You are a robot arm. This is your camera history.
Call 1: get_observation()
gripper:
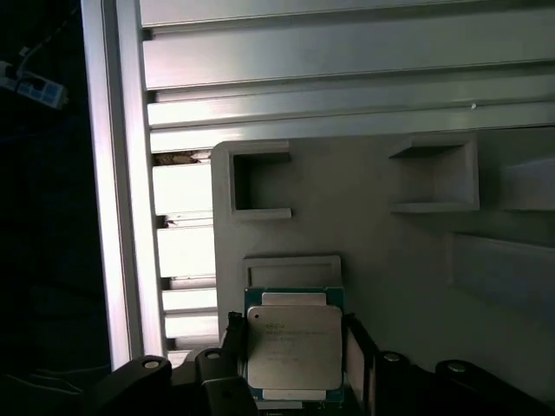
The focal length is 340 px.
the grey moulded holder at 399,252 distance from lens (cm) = 20.8
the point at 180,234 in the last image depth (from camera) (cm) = 21.8
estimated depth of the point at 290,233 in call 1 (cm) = 21.0
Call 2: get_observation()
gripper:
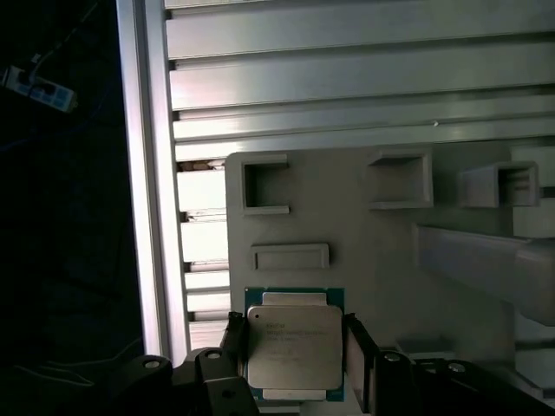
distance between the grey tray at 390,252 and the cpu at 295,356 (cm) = 13.9
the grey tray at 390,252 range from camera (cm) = 26.0
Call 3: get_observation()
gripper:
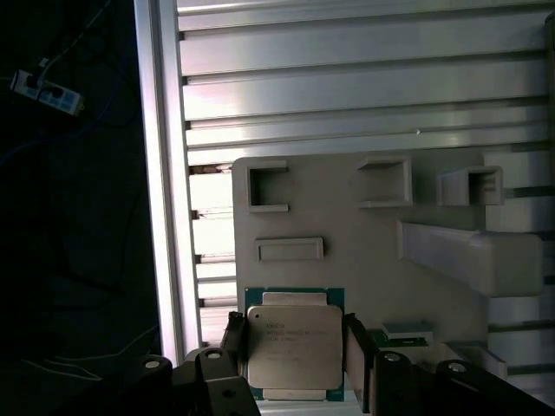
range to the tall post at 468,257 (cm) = 17.2
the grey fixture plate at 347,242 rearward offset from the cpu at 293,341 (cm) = 14.5
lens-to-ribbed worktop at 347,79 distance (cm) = 29.9
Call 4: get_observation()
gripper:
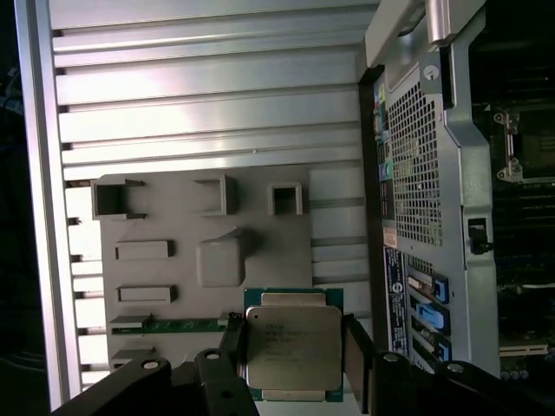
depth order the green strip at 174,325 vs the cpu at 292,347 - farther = green strip
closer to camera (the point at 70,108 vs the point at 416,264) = point at 416,264
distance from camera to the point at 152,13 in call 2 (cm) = 26.6
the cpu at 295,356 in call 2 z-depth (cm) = 15.1
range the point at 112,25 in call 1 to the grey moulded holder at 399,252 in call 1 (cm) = 22.9
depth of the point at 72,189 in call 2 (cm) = 110.7
